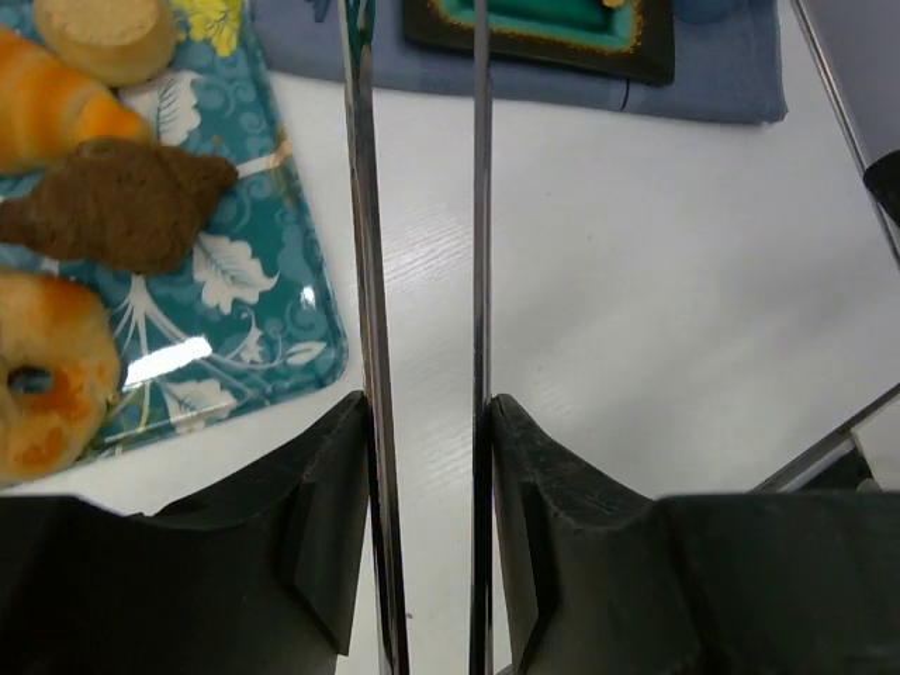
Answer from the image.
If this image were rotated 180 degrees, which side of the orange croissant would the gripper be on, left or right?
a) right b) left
b
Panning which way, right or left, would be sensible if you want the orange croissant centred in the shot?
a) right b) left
b
